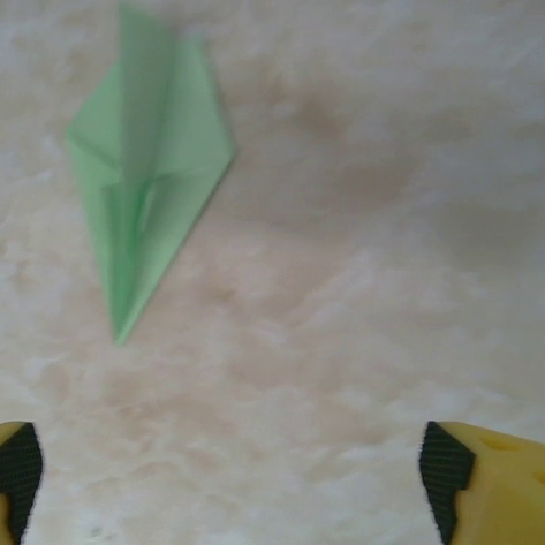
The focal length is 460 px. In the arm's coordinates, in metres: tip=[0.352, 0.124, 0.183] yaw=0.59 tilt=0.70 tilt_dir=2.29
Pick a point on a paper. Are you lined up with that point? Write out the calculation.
Paper: at (151, 150)
Where the gripper would land if it went straight down: (261, 405)
Error right in the image ≈ -0.069 m
Error up in the image ≈ 0.162 m
Image right, in the arm's axes = (cos(yaw), sin(yaw)) = (cos(0.59), sin(0.59)) = (0.831, 0.556)
Image up, in the arm's axes = (-sin(yaw), cos(yaw)) = (-0.556, 0.831)
Move = error right × image right + error up × image up = -0.069 × (0.831, 0.556) + 0.162 × (-0.556, 0.831) = (-0.147, 0.096) m
Goal = tip + move = (0.352, 0.124) + (-0.147, 0.096) = (0.205, 0.220) m
Distance to move = √((-0.147)² + 0.096²) = 0.176 m
Lined up (within 0.02 m)? 0.176 ≥ 0.02, so no
